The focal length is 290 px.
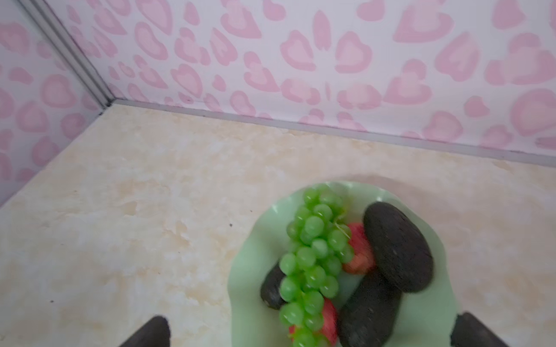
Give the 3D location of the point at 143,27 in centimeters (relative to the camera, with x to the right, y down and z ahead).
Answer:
(-24.9, -25.6, 56.3)

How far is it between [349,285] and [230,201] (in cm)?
22.1

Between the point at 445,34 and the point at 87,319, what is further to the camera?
the point at 87,319

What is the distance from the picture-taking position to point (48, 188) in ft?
1.93

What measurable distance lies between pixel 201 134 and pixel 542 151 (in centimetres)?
57.8

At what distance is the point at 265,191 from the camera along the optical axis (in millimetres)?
456

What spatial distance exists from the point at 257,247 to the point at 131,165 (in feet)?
1.17

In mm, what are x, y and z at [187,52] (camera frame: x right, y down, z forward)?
(-166, -214, 559)

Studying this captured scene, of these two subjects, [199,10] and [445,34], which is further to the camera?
[199,10]

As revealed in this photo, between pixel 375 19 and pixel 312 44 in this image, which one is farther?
pixel 312 44

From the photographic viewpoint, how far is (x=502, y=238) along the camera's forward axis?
322mm

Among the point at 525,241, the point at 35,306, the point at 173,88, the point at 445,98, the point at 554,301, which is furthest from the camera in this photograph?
the point at 173,88

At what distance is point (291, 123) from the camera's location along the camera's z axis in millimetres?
556

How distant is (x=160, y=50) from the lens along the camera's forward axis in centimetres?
58.9

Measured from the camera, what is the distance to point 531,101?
346mm

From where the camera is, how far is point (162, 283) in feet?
1.33

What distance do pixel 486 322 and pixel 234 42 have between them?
1.659ft

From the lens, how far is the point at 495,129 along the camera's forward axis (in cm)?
39.7

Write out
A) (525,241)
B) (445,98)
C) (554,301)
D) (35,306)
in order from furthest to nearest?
(35,306) > (445,98) > (525,241) > (554,301)

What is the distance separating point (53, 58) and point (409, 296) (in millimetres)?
825

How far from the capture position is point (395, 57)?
38.8cm

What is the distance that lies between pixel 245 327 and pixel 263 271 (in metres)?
0.06

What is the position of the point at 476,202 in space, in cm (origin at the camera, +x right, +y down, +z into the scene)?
(26.5, 3.7, 35.7)
